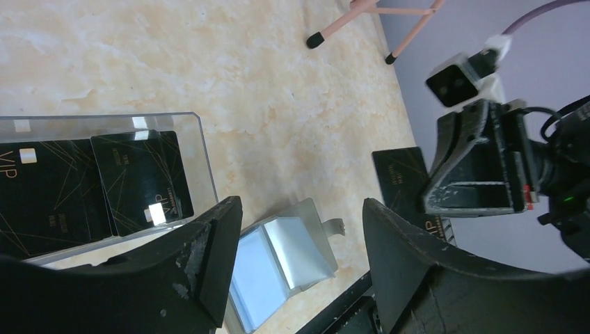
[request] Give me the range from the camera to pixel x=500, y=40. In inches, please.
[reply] 11.3 in
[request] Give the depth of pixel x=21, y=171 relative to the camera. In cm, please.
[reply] 21.8 cm
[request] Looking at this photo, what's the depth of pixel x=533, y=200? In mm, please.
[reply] 239 mm
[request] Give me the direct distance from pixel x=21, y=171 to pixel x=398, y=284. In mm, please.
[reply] 269 mm
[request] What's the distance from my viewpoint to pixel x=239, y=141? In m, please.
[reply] 0.368 m
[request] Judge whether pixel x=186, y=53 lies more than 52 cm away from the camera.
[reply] no
